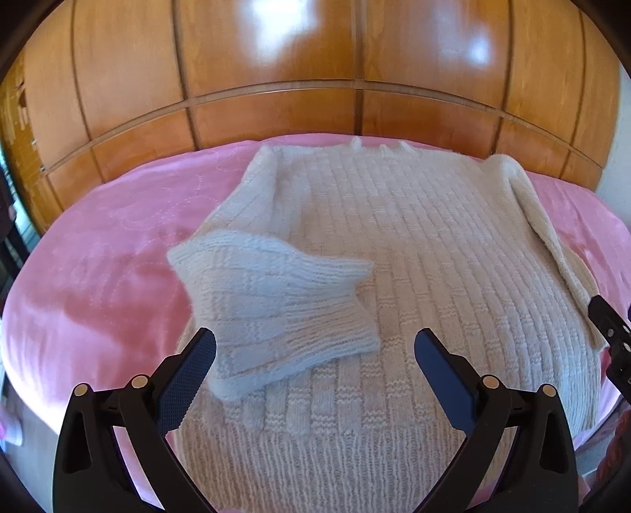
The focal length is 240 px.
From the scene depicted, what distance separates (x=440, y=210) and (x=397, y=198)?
0.181 ft

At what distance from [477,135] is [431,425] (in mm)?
638

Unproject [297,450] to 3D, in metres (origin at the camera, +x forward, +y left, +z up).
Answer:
(0.113, 0.010, -0.111)

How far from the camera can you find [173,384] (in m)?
0.065

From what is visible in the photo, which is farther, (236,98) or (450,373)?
(236,98)

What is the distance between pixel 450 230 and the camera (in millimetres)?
236

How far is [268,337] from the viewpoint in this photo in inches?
5.45

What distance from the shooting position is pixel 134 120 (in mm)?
407

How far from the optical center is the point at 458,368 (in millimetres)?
70

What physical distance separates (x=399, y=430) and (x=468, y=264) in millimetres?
164

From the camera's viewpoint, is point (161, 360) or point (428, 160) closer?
point (161, 360)

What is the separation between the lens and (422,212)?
25.8 cm

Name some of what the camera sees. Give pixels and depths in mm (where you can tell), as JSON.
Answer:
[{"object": "pink bedspread", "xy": [99, 276]}, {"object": "cream knit sweater", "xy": [414, 284], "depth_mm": 190}]

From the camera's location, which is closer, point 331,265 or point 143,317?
point 331,265

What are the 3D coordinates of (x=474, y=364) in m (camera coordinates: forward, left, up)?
(0.137, -0.115, -0.072)

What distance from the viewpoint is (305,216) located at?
263 millimetres

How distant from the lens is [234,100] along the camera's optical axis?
42.0 cm

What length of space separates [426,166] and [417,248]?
200 mm
